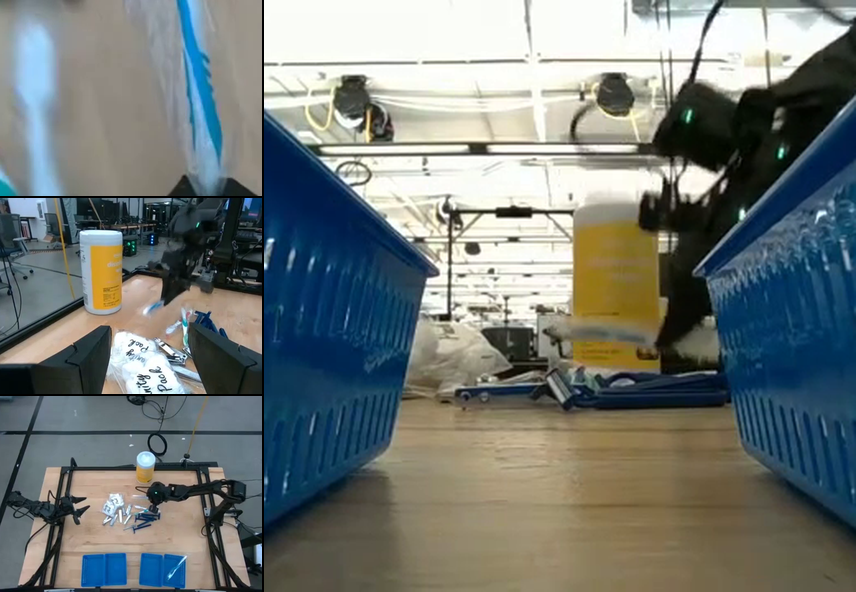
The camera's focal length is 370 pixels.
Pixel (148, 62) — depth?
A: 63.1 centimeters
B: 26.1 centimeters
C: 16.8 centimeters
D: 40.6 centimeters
C
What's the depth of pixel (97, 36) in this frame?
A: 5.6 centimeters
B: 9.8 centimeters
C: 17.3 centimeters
C
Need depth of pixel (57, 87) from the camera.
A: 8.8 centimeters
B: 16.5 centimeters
B
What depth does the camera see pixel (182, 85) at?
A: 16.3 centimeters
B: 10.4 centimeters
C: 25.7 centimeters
A
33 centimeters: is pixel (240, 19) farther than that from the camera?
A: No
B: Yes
A
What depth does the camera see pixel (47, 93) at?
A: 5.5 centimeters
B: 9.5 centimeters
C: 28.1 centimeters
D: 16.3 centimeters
D
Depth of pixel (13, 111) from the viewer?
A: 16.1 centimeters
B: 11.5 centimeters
A
